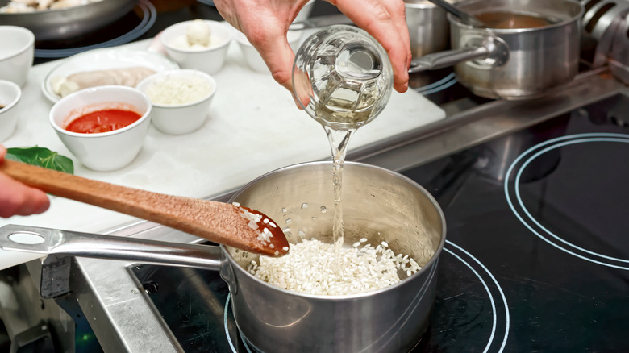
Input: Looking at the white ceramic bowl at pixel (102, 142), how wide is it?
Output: roughly 8.8 centimeters
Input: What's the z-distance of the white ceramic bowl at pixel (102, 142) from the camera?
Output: roughly 77.7 centimeters
